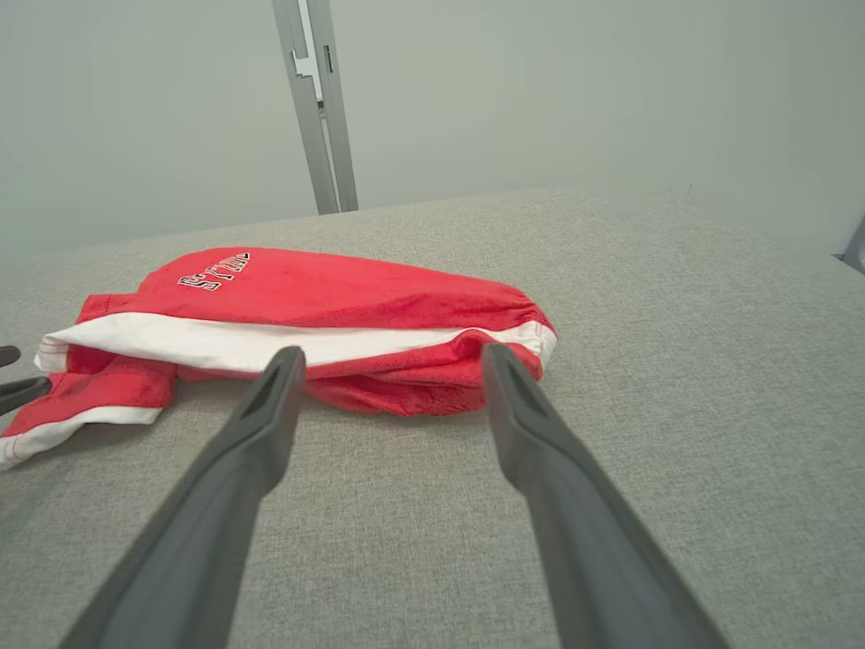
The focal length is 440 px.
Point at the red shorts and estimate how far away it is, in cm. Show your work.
Pixel: (342, 293)
Endpoints: (37, 366), (539, 306)
Size in the image = √((539 - 37)² + (366 - 306)²) = 506 px
Real size ≈ 28.7 cm
Depth = focal length · real size / size in the image = 440 · 28.7 / 506 = 25.0 cm
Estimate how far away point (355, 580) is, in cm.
19.1
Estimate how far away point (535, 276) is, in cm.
33.8
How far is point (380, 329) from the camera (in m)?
0.243
